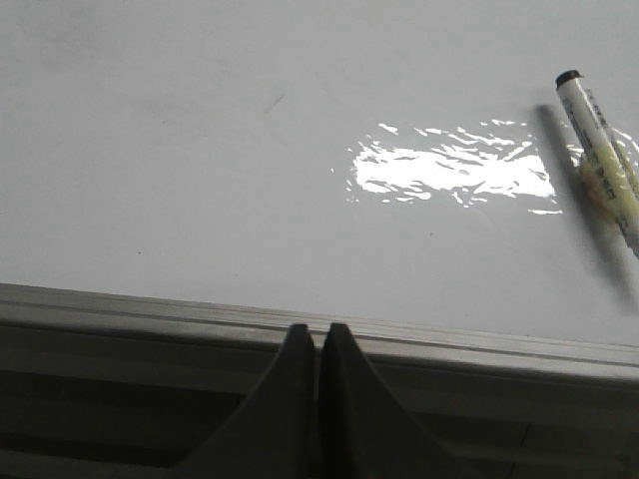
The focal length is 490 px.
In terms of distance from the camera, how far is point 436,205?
0.281 metres

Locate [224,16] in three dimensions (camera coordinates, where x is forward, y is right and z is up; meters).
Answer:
(0.314, -0.061, 0.129)

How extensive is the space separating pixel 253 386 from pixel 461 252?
13.6 cm

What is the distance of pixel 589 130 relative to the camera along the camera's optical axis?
27.3 cm

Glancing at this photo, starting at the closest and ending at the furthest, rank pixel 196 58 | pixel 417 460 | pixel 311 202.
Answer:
1. pixel 417 460
2. pixel 311 202
3. pixel 196 58

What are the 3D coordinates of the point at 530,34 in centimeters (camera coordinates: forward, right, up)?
(31.6, 13.4, 11.8)

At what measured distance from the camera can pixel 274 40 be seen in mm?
310

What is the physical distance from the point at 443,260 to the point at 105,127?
20.9 cm

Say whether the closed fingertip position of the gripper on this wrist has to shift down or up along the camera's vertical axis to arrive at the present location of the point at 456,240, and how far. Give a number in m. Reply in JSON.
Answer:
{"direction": "up", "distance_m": 0.021}

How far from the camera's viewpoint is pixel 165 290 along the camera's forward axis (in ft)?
0.869

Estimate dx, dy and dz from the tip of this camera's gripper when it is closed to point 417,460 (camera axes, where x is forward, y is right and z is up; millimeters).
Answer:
(-51, 13, 1)

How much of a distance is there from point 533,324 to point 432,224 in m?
0.074

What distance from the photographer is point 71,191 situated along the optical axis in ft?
0.913

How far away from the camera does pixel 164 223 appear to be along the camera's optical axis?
27.5cm

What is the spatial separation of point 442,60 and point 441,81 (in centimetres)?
1.5

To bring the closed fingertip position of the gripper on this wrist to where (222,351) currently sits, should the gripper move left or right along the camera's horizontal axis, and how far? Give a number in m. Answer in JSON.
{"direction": "left", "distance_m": 0.050}

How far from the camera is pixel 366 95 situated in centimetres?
30.1

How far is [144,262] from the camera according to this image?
0.880ft

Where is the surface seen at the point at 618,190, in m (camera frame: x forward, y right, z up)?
(0.260, 0.156, 0.015)

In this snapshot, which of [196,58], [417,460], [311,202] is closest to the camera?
[417,460]

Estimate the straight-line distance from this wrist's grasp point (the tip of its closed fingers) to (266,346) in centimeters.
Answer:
14.4

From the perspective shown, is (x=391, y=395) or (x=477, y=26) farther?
(x=477, y=26)

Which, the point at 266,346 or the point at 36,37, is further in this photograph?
the point at 36,37

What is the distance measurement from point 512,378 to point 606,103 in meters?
0.177

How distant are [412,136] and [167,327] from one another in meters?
0.175

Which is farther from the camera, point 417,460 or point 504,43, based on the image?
point 504,43

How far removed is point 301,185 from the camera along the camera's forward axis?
28.3 cm
